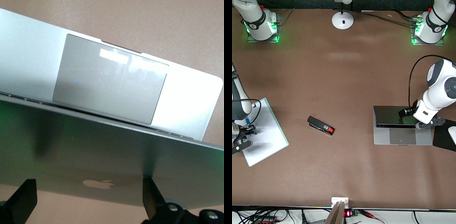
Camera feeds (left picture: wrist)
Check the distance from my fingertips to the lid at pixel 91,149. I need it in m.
0.066
